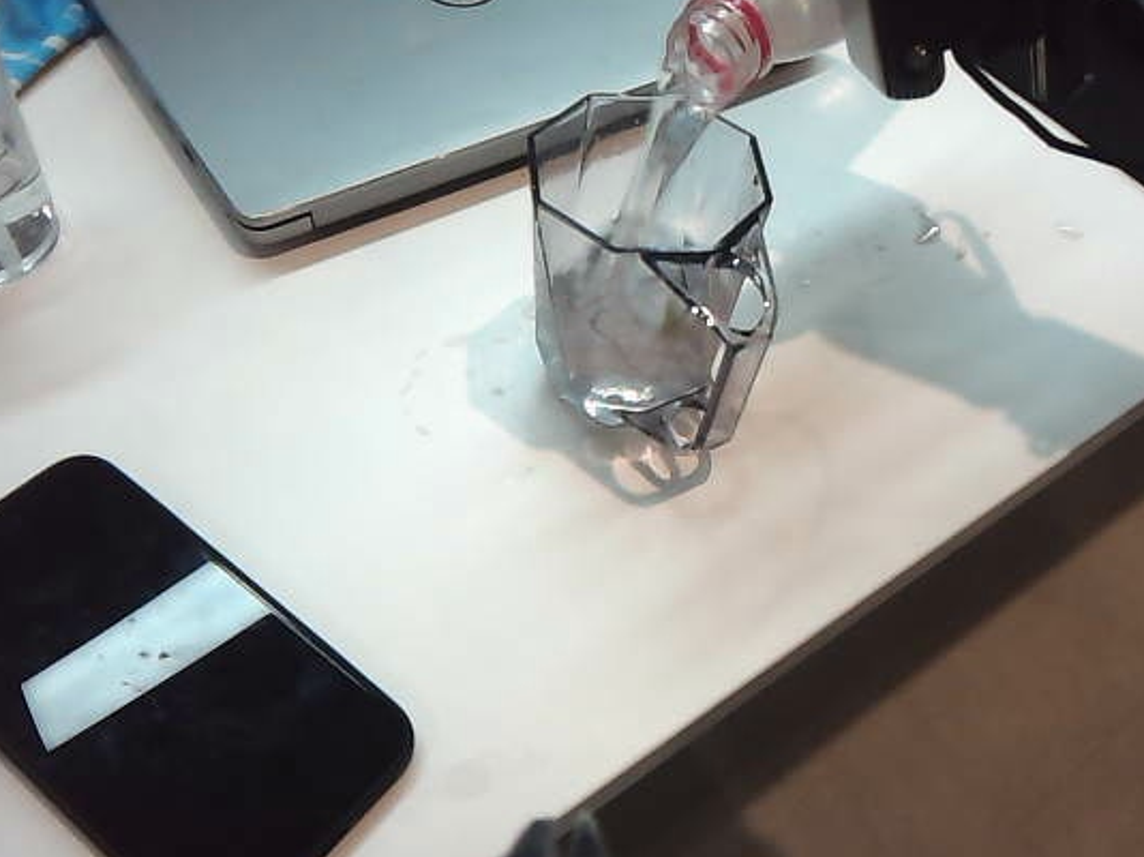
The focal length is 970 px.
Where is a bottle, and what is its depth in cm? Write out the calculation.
Pixel: (763, 11)
Opposite edges: (671, 32), (840, 32)
Span in pixels = 840 - 671 = 169 px
Physical span ≈ 5.8 cm
Distance from the camera = focal length * physical span / span in pixels = 970 * 5.8 / 169 = 33.3 cm
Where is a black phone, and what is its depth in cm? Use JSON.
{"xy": [159, 697], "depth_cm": 29.7}
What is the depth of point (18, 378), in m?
0.367
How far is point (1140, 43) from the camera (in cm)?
56.2
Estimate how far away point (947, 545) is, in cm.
37.6
